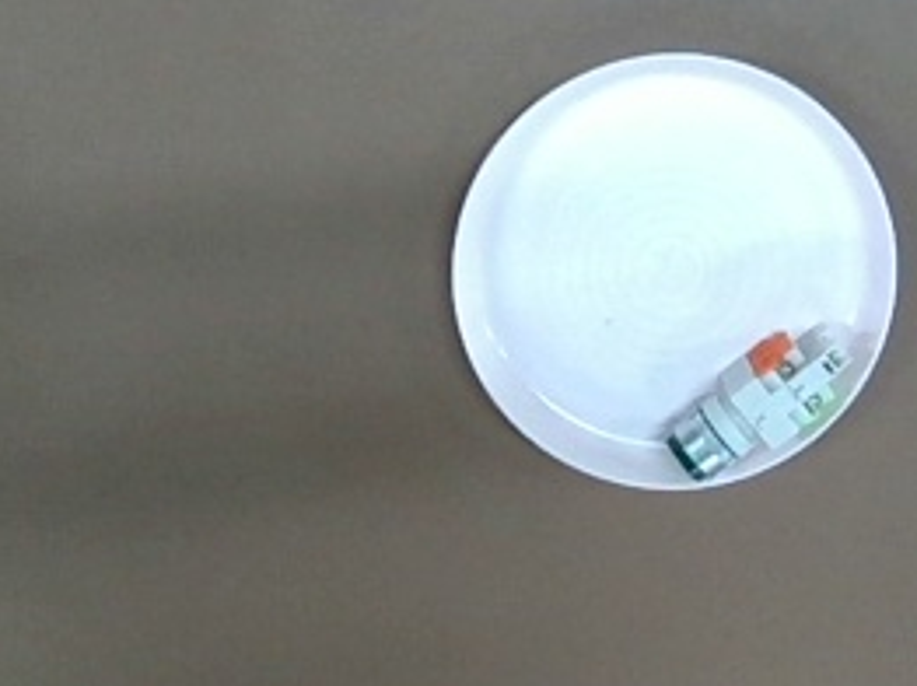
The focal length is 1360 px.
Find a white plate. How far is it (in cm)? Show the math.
Pixel: (670, 215)
Opposite edges: (453, 273), (894, 273)
Apparent size = 894 - 453 = 441 px
Real size ≈ 18.4 cm
Depth = focal length * real size / apparent size = 1360 * 18.4 / 441 = 56.7 cm
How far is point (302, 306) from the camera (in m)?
0.587
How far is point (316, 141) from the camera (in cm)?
57.3
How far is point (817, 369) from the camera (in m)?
0.553
